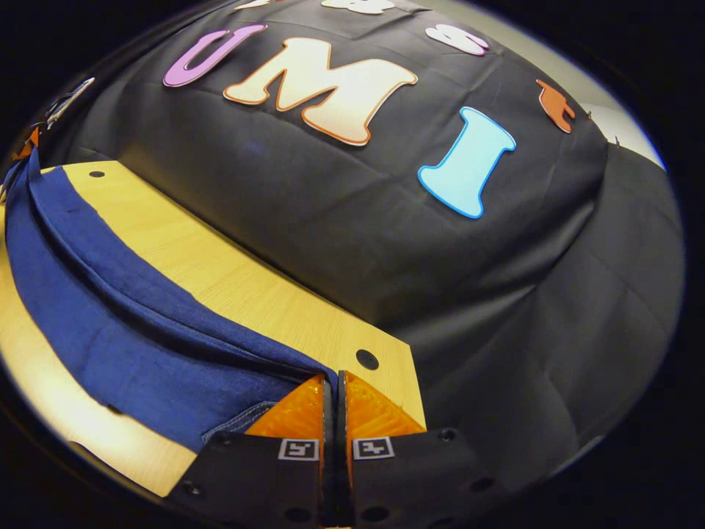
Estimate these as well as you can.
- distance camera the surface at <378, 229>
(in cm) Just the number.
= 36.9
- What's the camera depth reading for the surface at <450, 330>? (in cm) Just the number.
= 56.2
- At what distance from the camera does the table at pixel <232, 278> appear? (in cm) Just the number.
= 36.6
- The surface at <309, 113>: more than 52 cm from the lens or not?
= no
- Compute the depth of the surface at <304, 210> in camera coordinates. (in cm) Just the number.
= 36.3
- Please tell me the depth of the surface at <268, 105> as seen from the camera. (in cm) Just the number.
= 28.4
